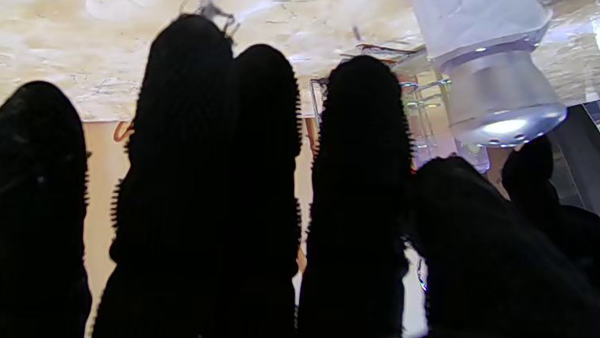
<question>the depth at the surface at (112, 17)?</question>
<answer>Approximately 20.4 cm.</answer>
<question>checking depth order, the surface at (153, 161) or the surface at (560, 160) nearer the camera?</question>
<answer>That's the surface at (153, 161).</answer>
<question>If I drew a straight line from the surface at (31, 64) to the surface at (560, 160), how long would it be?</question>
<answer>Roughly 98.5 cm in a straight line.</answer>
<question>From this vantage point, how far off is the surface at (31, 64)?</question>
<answer>24.1 cm, roughly.</answer>
<question>How far does the camera sit from the surface at (498, 228)?</question>
<answer>That's 8.3 cm.</answer>
<question>From where this photo was taken, how far away is the surface at (457, 11)?</question>
<answer>It's roughly 16.0 cm from the lens.</answer>
<question>Estimate how far the surface at (457, 11) lies from the surface at (6, 5) in the physical scene.</question>
<answer>It comes to 19.0 cm.</answer>
